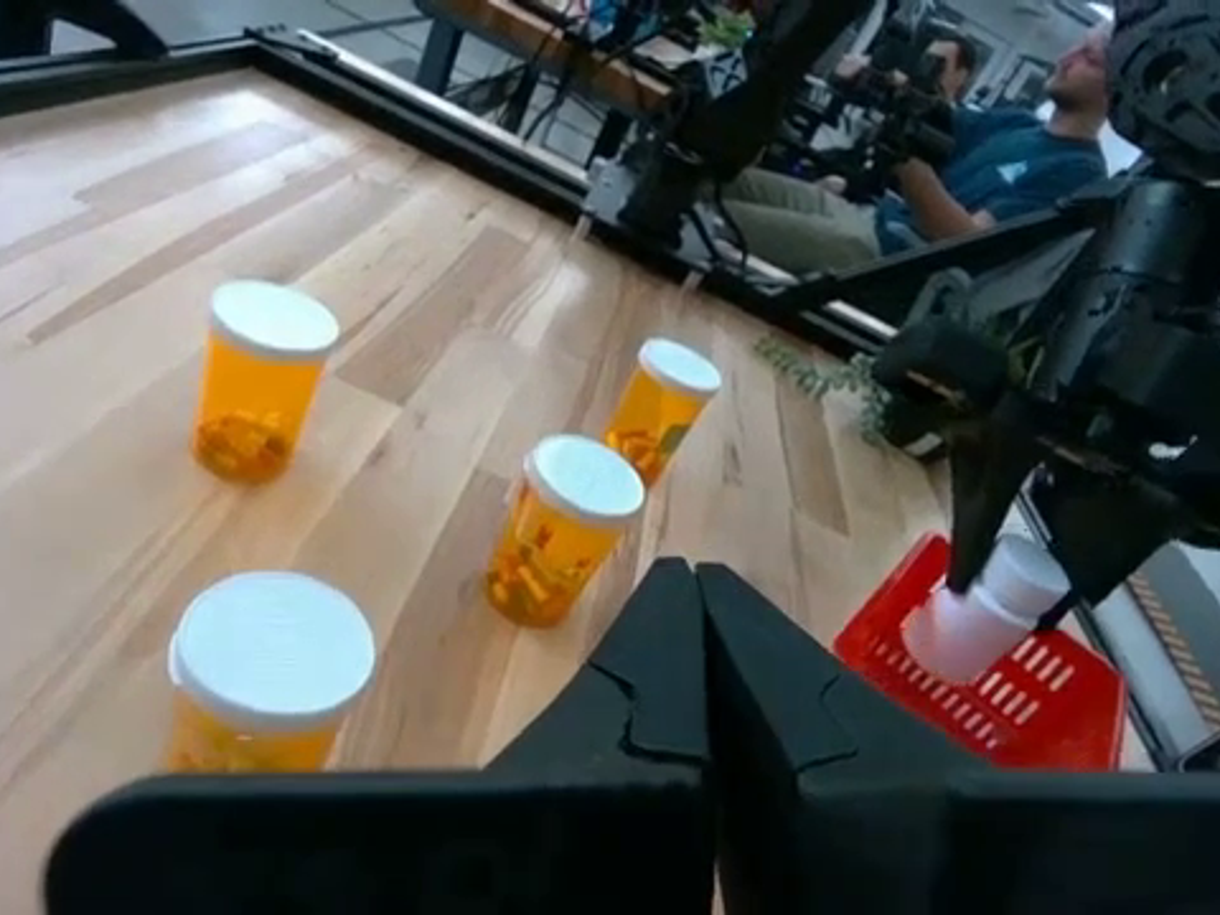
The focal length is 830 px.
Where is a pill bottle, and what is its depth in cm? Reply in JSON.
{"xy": [273, 649], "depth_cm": 19.4}
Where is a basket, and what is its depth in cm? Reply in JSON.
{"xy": [1035, 715], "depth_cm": 39.0}
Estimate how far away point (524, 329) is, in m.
0.536
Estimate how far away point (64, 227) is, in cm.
40.7
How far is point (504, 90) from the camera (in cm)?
228.2
